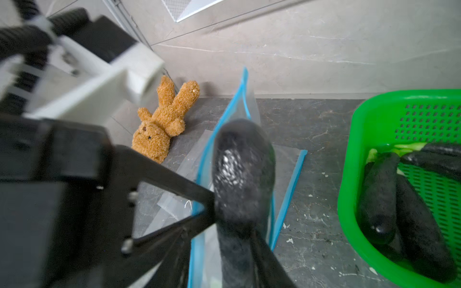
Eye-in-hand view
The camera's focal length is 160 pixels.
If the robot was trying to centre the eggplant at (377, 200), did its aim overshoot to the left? Yes
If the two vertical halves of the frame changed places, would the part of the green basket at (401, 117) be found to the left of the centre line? Yes
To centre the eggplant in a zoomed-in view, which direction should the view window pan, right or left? Right
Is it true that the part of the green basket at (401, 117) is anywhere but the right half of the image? No
